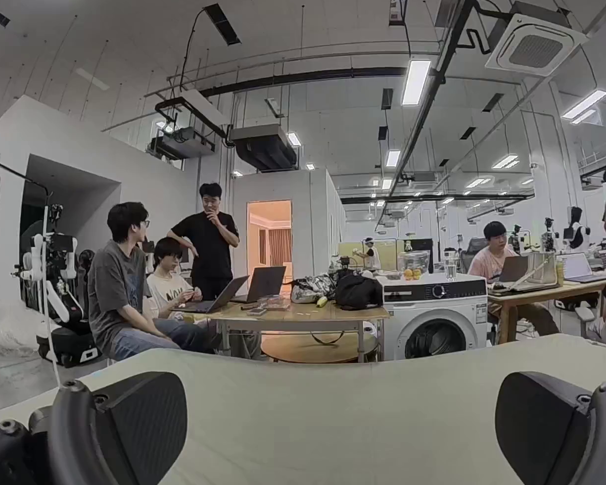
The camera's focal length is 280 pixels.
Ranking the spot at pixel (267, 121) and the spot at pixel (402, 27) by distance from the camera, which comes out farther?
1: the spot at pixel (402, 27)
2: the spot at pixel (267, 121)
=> 2
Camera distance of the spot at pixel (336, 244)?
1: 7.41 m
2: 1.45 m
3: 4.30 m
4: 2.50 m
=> 1
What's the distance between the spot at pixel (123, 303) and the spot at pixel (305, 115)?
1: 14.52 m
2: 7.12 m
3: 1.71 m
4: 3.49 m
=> 2
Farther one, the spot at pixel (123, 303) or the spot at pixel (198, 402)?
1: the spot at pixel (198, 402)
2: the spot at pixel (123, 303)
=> 2
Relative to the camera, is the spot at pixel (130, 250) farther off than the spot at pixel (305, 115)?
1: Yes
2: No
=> 2
